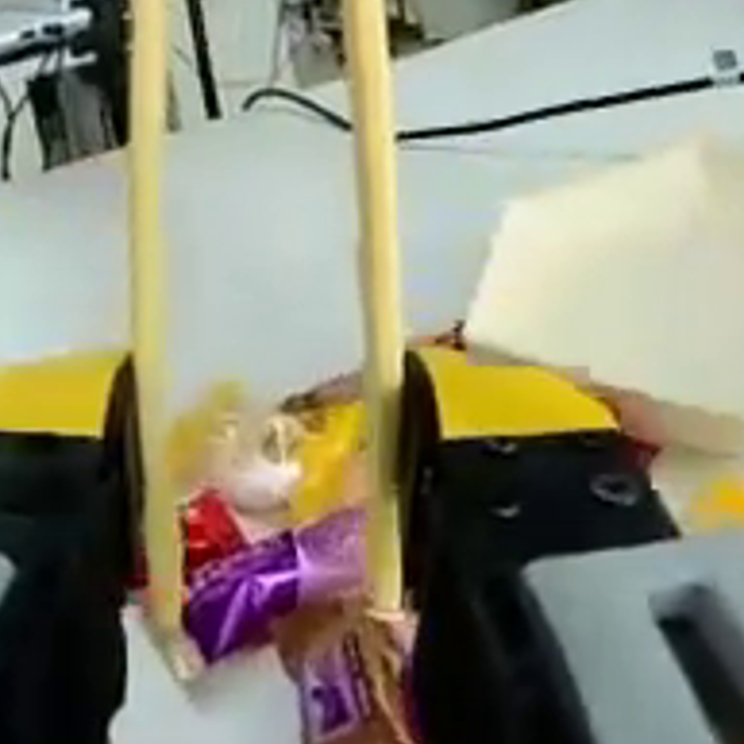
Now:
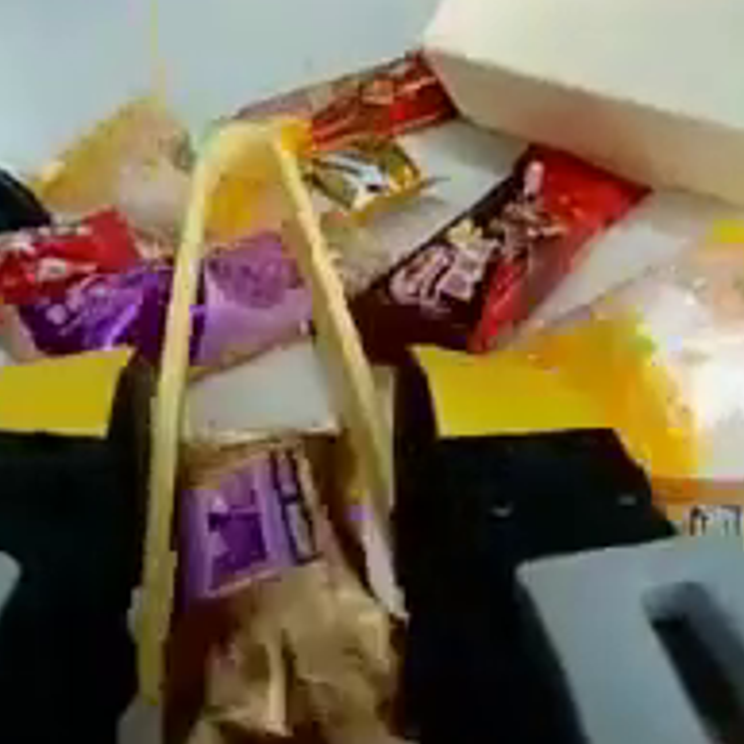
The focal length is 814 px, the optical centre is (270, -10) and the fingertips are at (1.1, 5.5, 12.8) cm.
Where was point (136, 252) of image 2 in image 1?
[240, 535]
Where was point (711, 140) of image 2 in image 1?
[704, 420]
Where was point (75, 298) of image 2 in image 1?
[197, 580]
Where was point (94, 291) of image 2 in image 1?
[211, 573]
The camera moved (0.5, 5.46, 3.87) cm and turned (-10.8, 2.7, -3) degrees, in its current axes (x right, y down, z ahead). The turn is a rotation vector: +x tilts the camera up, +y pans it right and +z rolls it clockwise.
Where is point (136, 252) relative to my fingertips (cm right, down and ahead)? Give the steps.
Match in image 1: (240, 535)
Lens distortion: too large to triangulate
Estimated depth ≈ 18.9 cm
Right of the camera ≈ -3.2 cm
Down from the camera ≈ 6.4 cm
From the fingertips = (right, down, depth) − fingertips = (-3.2, 6.4, 18.9) − (1.1, 5.5, 12.8) = (-4.3, 0.9, 6.1) cm
Would closing now pinch that exact spot? no
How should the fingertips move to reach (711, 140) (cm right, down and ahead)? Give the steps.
Match in image 1: (704, 420)
Lens distortion: too large to triangulate
Estimated depth ≈ 16.5 cm
Right of the camera ≈ 10.1 cm
Down from the camera ≈ 3.5 cm
From the fingertips = (right, down, depth) − fingertips = (10.1, 3.5, 16.5) − (1.1, 5.5, 12.8) = (9.0, -2.0, 3.7) cm
Would closing now pinch that exact spot? no
